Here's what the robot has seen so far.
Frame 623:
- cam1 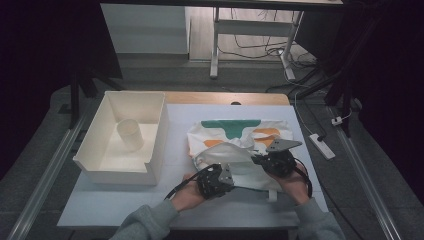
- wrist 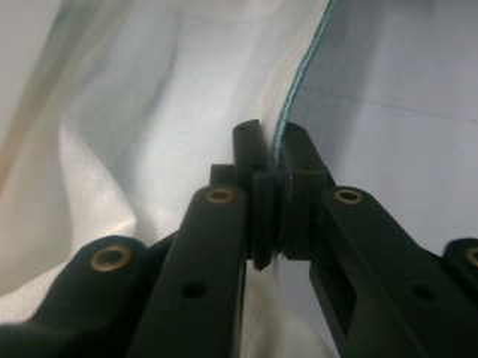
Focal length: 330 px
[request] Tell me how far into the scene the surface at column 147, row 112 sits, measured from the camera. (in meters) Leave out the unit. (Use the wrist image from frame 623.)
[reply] 0.161
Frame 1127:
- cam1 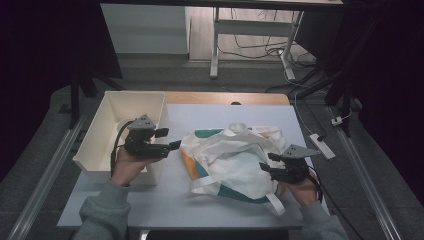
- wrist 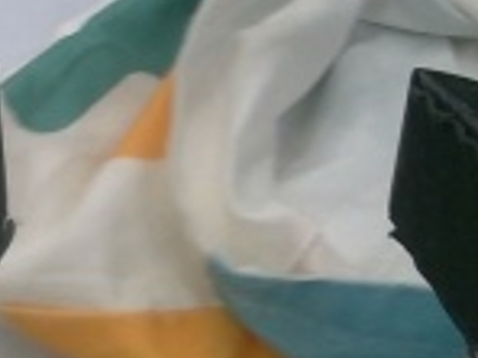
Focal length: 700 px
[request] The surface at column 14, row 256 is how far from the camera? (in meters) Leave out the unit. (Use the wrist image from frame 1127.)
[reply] 0.236
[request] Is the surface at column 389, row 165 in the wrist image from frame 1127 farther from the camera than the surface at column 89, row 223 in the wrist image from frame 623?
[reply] Yes
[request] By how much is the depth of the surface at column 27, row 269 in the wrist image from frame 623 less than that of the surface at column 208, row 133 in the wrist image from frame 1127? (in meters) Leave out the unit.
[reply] 0.134
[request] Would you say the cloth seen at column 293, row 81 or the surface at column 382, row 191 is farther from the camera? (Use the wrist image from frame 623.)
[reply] surface at column 382, row 191
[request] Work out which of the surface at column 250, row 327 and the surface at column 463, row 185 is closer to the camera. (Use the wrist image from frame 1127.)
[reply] surface at column 463, row 185
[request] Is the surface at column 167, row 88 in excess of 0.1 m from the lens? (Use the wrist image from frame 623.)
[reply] Yes
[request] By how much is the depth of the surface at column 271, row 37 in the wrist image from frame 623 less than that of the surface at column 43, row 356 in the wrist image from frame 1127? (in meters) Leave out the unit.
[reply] 0.095
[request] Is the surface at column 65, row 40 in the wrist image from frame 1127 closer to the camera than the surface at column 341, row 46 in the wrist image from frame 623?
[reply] No
